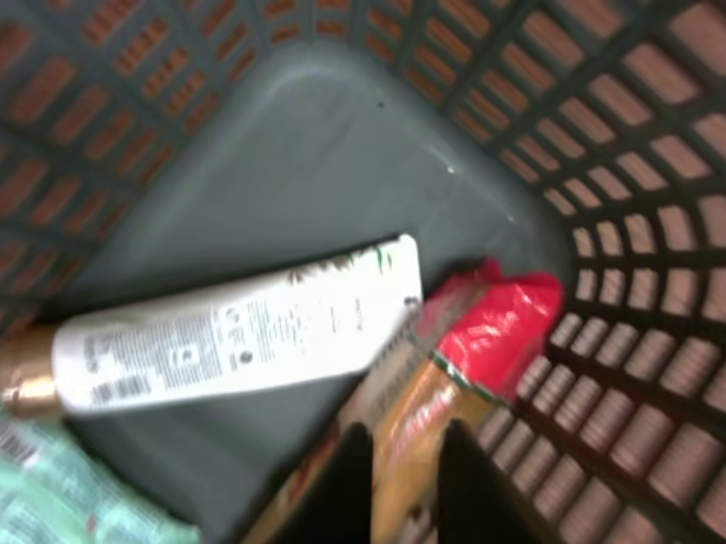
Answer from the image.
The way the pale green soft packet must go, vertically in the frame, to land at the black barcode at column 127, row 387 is up.
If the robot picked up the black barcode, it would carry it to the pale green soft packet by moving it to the left in the frame.
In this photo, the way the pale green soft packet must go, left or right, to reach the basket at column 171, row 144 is right.
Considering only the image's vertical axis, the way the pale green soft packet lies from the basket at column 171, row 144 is down.
